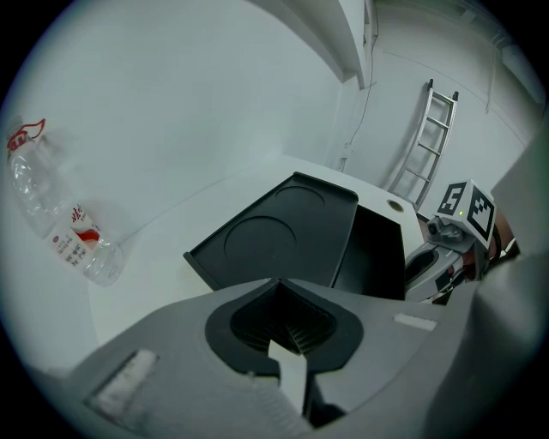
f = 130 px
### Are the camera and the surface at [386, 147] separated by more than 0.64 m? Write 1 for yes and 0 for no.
1

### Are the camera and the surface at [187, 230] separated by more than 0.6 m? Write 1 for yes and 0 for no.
0

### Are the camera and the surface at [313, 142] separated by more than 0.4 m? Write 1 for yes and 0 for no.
1

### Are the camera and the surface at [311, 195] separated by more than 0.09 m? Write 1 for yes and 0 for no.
1

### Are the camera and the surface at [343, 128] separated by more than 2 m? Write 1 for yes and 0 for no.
0

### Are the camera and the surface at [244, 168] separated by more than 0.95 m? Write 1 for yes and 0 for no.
0

